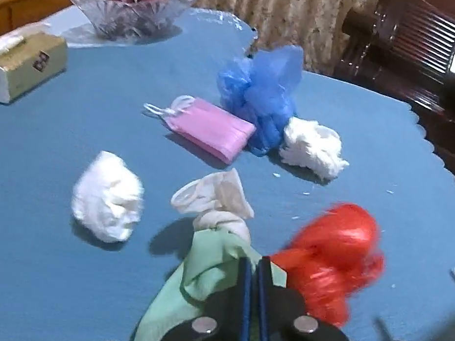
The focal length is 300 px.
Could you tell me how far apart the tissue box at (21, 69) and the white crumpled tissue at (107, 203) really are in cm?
27.1
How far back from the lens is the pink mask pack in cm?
25.4
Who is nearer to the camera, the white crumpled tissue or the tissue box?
white crumpled tissue
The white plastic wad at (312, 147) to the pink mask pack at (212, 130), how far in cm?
8.8
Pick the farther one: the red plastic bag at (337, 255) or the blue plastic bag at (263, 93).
blue plastic bag
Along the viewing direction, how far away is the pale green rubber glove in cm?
13.9
